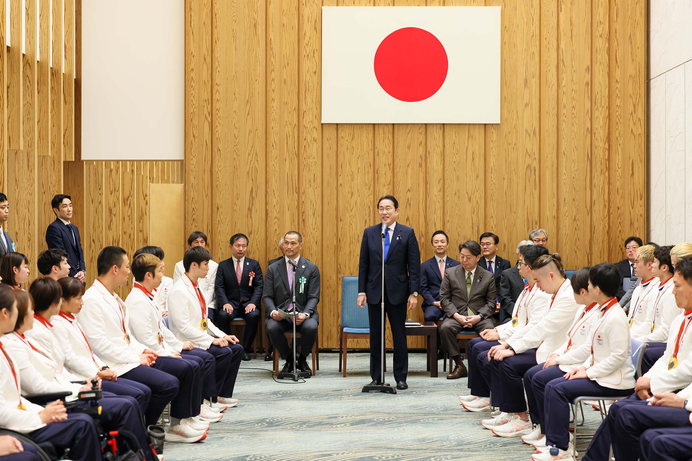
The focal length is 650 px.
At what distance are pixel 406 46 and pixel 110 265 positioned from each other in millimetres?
4590

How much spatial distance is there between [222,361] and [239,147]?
3094mm

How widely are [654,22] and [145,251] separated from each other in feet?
19.2

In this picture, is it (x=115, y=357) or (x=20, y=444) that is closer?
(x=20, y=444)

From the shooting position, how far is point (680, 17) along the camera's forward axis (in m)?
6.46

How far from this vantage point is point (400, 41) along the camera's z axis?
7219 millimetres

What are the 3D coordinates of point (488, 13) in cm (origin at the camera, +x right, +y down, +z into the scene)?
(158, -241, 719)

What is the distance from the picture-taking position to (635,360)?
3.72m

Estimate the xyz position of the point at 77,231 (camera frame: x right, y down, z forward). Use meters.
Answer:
(-2.66, 0.01, 6.41)

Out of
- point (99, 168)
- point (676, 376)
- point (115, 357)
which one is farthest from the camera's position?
point (99, 168)

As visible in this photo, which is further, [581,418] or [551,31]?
[551,31]

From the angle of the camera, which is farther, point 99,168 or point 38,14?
point 99,168

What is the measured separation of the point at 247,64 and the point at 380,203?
2.69 meters

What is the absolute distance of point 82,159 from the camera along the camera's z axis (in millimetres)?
7191

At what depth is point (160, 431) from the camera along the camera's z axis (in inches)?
146

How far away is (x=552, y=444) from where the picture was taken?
3.51 m

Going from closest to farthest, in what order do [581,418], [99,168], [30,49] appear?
1. [581,418]
2. [30,49]
3. [99,168]

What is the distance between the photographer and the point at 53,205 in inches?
244

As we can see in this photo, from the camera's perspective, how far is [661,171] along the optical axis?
22.8ft

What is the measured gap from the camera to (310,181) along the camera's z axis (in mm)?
7258

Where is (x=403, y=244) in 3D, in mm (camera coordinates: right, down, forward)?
(512, 128, 5730)

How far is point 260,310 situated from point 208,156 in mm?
1812

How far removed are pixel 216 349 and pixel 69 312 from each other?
1.58 metres
